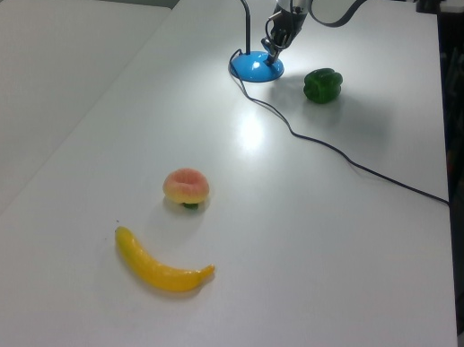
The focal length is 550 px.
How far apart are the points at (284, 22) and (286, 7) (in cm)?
4.5
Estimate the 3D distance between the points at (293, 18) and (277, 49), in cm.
11.5
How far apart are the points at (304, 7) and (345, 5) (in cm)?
16.2
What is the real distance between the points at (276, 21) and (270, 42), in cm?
5.0
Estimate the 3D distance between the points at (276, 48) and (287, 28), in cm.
8.5
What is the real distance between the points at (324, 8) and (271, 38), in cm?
22.8
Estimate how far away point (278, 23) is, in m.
1.258
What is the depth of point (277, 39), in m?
1.296
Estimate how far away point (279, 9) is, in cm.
123.8
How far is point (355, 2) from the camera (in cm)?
104.4
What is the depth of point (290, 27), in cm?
125.3
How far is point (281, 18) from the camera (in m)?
1.245
